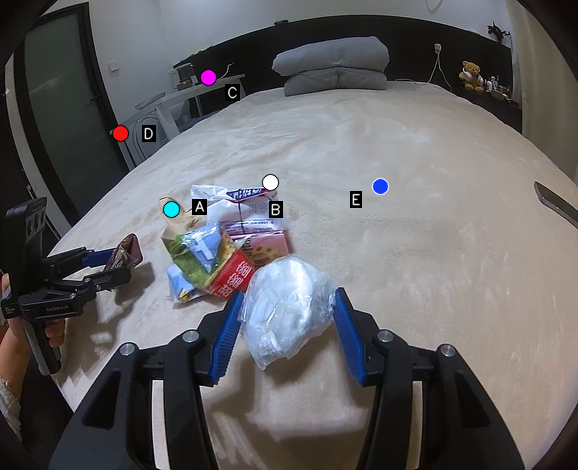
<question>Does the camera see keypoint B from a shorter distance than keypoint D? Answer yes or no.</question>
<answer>yes</answer>
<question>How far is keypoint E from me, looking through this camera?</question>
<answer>242 millimetres</answer>
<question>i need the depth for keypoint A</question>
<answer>227 millimetres</answer>
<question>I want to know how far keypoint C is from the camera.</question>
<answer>1505 millimetres</answer>
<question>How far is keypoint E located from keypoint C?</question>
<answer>2046 millimetres</answer>
